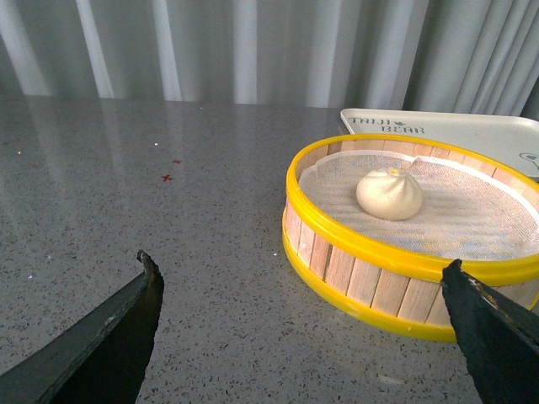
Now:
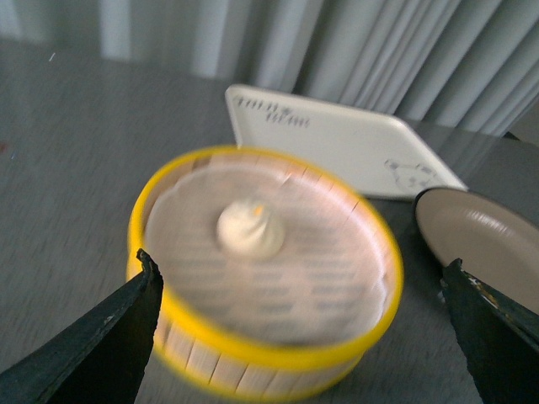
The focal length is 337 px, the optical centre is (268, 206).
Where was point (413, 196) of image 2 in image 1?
out of view
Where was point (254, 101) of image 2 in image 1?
[368, 118]
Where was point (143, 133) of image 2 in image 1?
[276, 147]
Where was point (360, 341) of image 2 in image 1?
[528, 260]
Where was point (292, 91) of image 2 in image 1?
[402, 109]
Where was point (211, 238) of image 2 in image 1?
[352, 205]
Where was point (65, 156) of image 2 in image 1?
[220, 164]
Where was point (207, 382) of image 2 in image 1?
[368, 307]
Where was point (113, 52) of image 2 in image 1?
[243, 99]
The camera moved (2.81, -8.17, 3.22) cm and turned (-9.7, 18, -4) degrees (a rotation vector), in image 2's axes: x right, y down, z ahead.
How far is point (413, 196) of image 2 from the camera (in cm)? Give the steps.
Match in image 1: out of view, so can't triangulate
Depth by eye: about 50.0 cm
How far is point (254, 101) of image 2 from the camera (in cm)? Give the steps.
Match in image 1: (368, 118)
Lens distortion: small
Without the rotation = (368, 118) rotated by (9.7, -18, 4) degrees = (270, 63)
Shift in y = 63 - 101 = -38 px
Pixels from centre = 63 - 206 = -143 px
Depth = (focal length * move down - pixels from centre * move ahead) / shift = (337 * (-8.17) - (-143) * 3.22) / (-38) = (-2753.29 - (-460.46)) / (-38) = -2292.83 / (-38) = 60.3 cm
